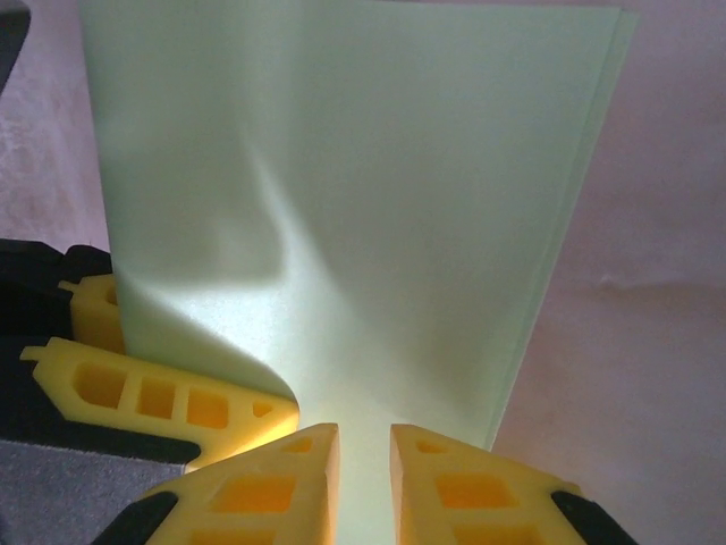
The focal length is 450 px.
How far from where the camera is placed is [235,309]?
0.10 meters

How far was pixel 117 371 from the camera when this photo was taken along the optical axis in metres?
0.09

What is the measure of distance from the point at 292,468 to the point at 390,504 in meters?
0.05

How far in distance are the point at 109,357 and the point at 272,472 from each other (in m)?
0.05

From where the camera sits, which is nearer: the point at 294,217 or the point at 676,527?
the point at 676,527

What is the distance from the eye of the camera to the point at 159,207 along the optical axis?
8.9 cm

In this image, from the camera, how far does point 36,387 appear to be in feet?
0.27

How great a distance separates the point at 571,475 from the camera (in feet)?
0.25

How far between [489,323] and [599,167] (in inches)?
1.23

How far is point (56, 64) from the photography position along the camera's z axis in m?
0.20

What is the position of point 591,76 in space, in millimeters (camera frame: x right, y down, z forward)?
(31, -27, 60)

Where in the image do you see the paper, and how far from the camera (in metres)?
(374, 193), 0.086 metres

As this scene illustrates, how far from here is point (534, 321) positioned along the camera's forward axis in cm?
7.4

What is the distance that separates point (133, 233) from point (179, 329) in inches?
0.92

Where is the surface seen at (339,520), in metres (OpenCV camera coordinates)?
(-0.007, 0.070, 0.128)

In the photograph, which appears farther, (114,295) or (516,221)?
(114,295)

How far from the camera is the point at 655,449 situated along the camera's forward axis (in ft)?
0.21

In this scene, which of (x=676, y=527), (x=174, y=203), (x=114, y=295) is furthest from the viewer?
(x=114, y=295)
